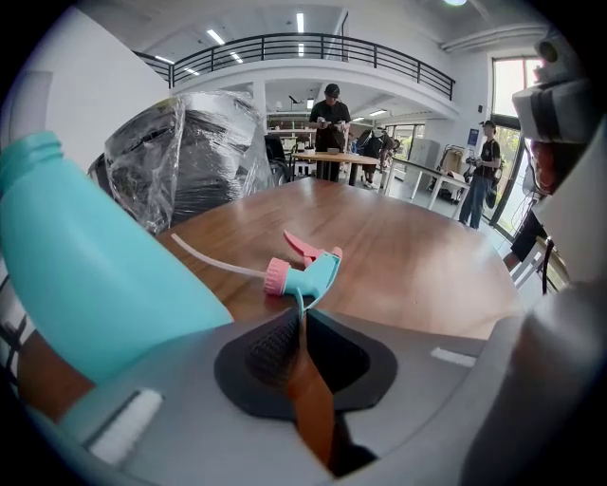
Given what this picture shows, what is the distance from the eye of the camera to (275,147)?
1.164 metres

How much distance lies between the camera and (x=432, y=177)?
2.822 meters

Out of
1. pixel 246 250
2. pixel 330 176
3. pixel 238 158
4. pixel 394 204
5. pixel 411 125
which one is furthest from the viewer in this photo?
pixel 411 125

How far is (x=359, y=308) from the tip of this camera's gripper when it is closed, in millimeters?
43

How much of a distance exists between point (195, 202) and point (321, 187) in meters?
0.380

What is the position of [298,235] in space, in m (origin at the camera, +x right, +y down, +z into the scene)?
(-0.006, -0.004, 0.201)

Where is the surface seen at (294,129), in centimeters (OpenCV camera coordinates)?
(-19.9, -259.5, 292.7)

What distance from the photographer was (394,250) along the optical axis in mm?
178

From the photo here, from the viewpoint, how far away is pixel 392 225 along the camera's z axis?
9.06 inches

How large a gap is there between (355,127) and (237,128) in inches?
210.89

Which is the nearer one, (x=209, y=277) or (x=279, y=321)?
(x=279, y=321)

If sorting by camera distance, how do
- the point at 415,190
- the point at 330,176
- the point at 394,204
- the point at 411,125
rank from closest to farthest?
the point at 394,204 < the point at 330,176 < the point at 415,190 < the point at 411,125

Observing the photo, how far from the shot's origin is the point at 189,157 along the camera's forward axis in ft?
0.979

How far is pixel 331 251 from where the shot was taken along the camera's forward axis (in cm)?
17.6

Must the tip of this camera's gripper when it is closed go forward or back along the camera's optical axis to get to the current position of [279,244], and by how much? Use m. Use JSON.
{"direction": "forward", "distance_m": 0.075}

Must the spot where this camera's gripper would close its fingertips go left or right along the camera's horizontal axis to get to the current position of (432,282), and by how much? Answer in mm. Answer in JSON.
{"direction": "right", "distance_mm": 143}

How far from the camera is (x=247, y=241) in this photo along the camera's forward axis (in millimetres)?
188

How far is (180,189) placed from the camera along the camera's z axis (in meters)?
0.333

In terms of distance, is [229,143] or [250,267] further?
[229,143]

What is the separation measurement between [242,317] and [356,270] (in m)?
0.122

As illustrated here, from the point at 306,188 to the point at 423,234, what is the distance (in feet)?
0.979

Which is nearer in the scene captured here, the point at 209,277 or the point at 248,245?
the point at 209,277

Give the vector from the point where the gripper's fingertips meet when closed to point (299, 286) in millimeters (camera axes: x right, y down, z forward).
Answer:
(-11, -14, 6)

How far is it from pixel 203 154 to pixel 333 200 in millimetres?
370

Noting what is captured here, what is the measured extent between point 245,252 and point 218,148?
0.356 meters

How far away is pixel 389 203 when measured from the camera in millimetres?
317

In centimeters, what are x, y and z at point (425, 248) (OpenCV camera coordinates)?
(18.7, 1.5, 18.0)
